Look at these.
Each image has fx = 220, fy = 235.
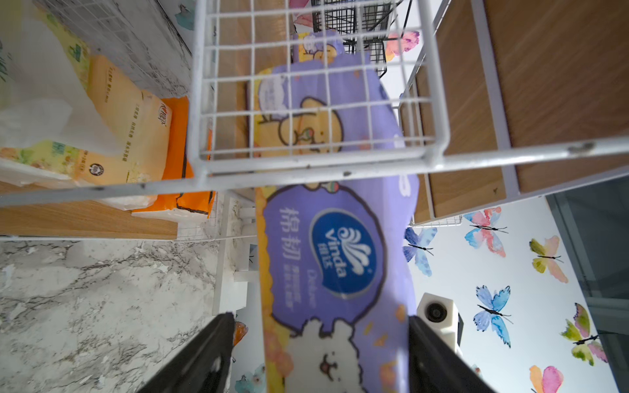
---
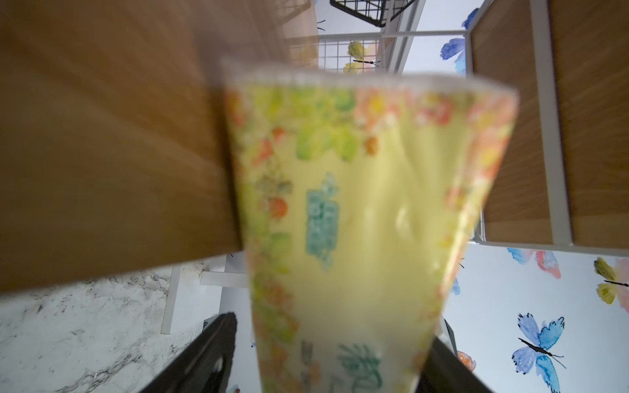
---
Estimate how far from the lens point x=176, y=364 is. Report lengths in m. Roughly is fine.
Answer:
0.07 metres.
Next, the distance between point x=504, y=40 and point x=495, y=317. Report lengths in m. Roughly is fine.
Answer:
0.53 metres.
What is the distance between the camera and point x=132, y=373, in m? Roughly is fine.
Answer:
0.31 metres.
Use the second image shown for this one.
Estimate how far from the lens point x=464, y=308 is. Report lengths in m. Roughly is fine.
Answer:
0.49 metres.
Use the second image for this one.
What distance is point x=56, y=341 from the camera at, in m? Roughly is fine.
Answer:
0.22 metres.
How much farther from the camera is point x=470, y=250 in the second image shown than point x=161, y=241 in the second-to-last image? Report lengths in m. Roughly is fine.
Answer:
0.16 metres.
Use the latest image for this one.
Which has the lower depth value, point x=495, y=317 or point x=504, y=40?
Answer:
Point x=504, y=40.
